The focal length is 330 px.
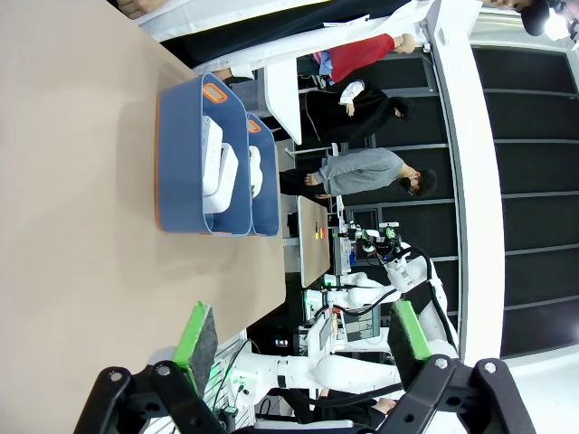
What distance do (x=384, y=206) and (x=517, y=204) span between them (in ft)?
6.029

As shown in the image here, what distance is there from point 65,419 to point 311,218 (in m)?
2.206

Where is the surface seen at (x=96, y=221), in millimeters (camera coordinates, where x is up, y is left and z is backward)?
(1, 248, -373)

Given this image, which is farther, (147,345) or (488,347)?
(488,347)

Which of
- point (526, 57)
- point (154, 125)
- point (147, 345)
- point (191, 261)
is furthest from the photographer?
point (526, 57)

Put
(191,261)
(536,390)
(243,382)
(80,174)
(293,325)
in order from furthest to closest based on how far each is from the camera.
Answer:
(536,390), (293,325), (243,382), (191,261), (80,174)

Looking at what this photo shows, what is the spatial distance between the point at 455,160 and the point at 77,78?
14.187ft

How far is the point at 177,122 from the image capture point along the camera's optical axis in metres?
0.490

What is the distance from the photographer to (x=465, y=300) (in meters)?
3.712

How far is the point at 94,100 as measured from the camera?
1.200ft

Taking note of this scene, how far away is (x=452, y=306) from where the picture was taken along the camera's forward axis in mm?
3890

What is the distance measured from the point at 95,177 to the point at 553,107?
5.134 metres

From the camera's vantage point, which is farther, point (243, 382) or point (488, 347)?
point (488, 347)

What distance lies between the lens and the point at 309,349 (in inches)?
82.06

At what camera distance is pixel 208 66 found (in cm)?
74.7

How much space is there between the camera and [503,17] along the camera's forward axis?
3.192 metres

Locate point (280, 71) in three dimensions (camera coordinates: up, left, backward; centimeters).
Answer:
(73.4, 4.1, -149.1)

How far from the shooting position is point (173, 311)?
51.9 centimetres

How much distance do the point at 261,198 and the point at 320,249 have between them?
183.5cm

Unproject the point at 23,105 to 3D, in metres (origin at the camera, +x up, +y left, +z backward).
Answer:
(0.126, 0.288, -0.254)

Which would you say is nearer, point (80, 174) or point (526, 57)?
point (80, 174)

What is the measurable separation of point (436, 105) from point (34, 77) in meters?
4.618

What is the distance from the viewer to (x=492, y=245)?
3609 mm
